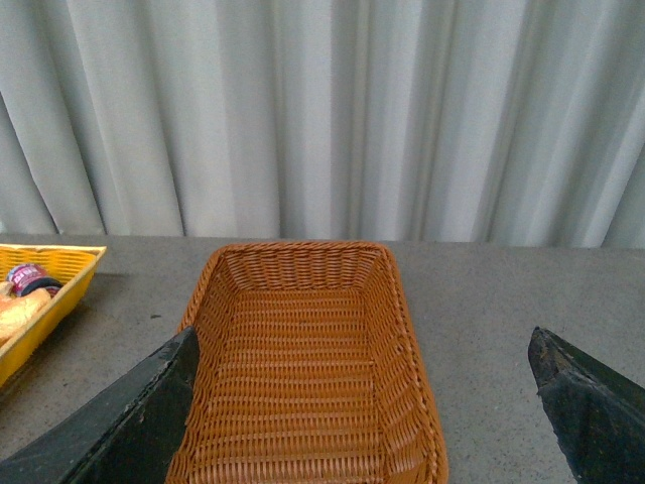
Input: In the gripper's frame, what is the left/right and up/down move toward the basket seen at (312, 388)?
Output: Left 0.8 in; down 10.3 in
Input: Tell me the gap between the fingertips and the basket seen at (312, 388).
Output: About 13.2 in
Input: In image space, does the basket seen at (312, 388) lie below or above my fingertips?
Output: Below
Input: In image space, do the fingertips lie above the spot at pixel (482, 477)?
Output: Yes
